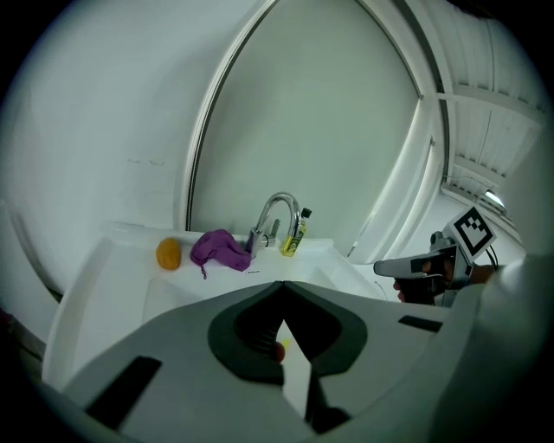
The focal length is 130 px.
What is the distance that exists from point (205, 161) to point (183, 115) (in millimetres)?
211

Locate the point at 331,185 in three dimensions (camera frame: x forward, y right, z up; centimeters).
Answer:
(72.4, 31.1, 19.5)

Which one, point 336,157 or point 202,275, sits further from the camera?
point 336,157

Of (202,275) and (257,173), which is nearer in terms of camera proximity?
(202,275)

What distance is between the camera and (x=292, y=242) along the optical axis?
49.3 cm

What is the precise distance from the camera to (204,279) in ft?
1.05

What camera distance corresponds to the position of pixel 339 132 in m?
0.58

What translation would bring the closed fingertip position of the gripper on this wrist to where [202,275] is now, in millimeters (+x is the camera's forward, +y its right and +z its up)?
(212, -223, -106)

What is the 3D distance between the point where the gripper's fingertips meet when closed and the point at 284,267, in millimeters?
397

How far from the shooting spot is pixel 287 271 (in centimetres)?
48.7

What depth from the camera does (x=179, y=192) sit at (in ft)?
1.05

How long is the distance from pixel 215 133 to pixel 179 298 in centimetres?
52.5

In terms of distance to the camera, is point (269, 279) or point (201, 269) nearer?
point (201, 269)

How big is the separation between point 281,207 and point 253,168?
0.21 metres

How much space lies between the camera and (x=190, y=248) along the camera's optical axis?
13.83 inches

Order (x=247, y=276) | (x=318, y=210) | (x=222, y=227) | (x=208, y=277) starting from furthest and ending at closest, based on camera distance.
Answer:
1. (x=318, y=210)
2. (x=222, y=227)
3. (x=247, y=276)
4. (x=208, y=277)

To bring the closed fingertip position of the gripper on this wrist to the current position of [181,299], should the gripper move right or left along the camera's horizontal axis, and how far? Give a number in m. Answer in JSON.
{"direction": "left", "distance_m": 0.246}

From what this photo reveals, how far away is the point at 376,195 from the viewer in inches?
40.07

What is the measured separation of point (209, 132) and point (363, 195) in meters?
1.06

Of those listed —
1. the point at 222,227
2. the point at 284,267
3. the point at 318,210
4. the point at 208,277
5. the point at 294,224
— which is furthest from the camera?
the point at 318,210

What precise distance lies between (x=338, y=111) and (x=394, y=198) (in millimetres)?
1099

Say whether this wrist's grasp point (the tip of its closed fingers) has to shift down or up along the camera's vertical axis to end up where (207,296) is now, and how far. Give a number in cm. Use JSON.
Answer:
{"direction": "down", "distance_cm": 15.5}

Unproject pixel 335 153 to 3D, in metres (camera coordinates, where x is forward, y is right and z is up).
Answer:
(0.632, 0.305, 0.352)

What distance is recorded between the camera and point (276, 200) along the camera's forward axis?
1.124 feet

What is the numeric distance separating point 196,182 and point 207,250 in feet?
0.93

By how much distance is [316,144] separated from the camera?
56.7 cm

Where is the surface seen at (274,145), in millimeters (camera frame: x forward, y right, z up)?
(501, -16, 303)
